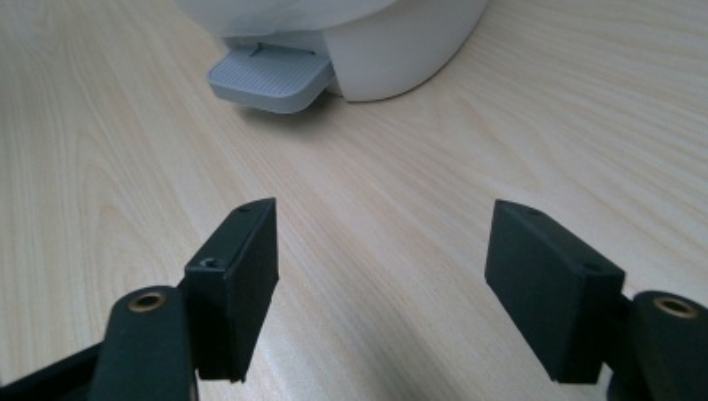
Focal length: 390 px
what's the real distance pixel (x=479, y=94) to pixel (x=300, y=213)
Use centimeters. 11.3 cm
Pixel (x=293, y=343) closer than pixel (x=581, y=78)? Yes or no? yes
How far is pixel (x=242, y=126) to pixel (x=581, y=78), in centimeters? 18.4 cm
